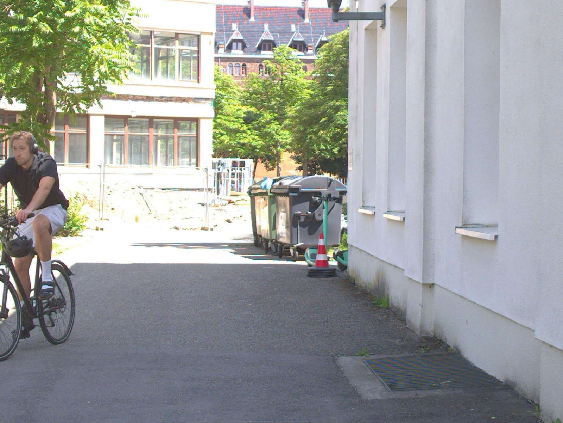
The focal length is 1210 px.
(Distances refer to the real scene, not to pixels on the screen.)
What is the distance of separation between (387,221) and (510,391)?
583 centimetres

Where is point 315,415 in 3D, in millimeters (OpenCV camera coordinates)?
(212, 1264, 7563)

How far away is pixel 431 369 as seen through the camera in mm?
9147

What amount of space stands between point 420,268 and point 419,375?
2.40m

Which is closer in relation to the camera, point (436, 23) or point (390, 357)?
point (390, 357)

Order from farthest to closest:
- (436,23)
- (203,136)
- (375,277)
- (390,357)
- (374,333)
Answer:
(203,136) > (375,277) > (374,333) > (436,23) > (390,357)

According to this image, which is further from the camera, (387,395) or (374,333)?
(374,333)

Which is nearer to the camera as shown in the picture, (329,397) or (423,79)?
(329,397)

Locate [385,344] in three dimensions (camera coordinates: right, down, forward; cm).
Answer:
(90, 115, 1048)

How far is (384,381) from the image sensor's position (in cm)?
872

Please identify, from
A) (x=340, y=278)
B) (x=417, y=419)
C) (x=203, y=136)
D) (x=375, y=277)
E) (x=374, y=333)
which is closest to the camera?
(x=417, y=419)

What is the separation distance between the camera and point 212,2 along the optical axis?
59.5m

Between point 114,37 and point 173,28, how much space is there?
31.4 m

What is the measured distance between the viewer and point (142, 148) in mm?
67868

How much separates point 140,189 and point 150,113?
1196 cm

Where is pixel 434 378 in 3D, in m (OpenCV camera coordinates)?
(1.12, 1.21, 8.84)

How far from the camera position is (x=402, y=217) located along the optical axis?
42.6 ft

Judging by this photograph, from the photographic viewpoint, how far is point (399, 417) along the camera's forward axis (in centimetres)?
751

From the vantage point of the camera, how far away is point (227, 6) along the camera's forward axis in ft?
197

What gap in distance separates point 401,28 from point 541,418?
680cm

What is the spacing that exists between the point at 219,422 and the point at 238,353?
2727 mm

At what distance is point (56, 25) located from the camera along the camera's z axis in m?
25.2

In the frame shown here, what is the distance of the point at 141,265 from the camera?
61.9 ft
